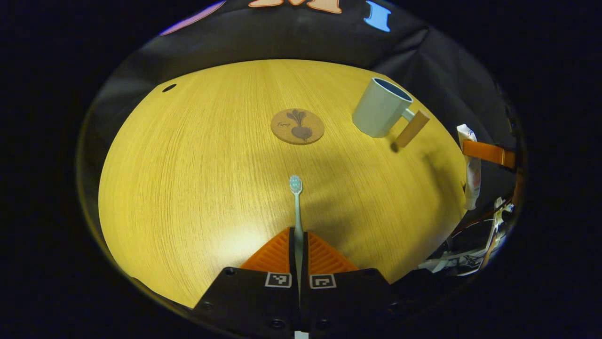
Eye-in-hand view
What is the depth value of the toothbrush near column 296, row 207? about 15.3 centimetres
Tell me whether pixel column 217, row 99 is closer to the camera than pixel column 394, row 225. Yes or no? no
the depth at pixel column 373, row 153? about 21.0 centimetres
